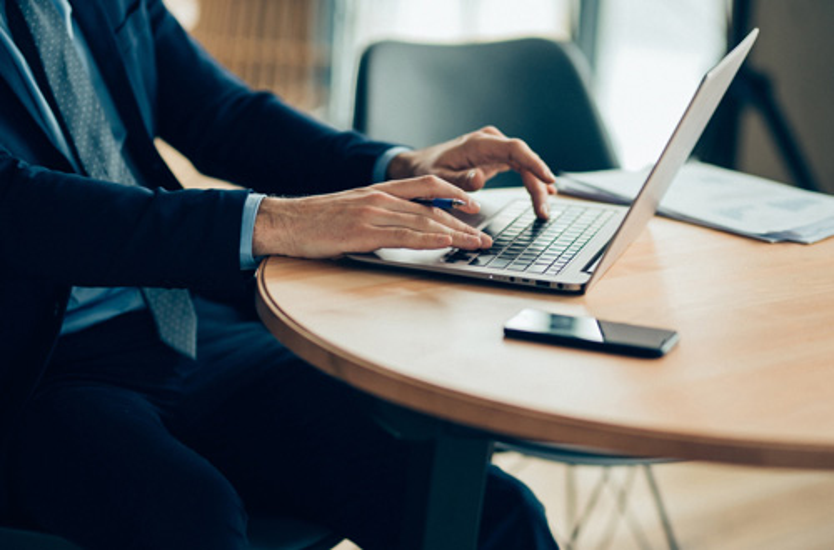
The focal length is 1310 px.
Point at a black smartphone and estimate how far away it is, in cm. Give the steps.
Location: (591, 334)
Edges: (504, 325), (674, 344)
Apparent size = √((674 − 504)² + (344 − 325)²) = 171 px
Real size ≈ 12.6 cm
Distance = focal length × real size / apparent size = 1310 × 12.6 / 171 = 96.5 cm
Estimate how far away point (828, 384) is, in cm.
91.3
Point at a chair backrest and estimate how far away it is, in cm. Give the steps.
Location: (484, 99)
Edges: (357, 79), (597, 115)
Apparent size = √((597 − 357)² + (115 − 79)²) = 243 px
Real size ≈ 34.1 cm
Distance = focal length × real size / apparent size = 1310 × 34.1 / 243 = 183.8 cm
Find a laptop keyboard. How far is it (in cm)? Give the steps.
Location: (536, 239)
Edges: (446, 260), (612, 214)
Apparent size = √((612 − 446)² + (260 − 214)²) = 172 px
Real size ≈ 15.9 cm
Distance = focal length × real size / apparent size = 1310 × 15.9 / 172 = 121.1 cm
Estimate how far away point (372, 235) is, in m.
1.077
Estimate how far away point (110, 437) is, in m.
1.104
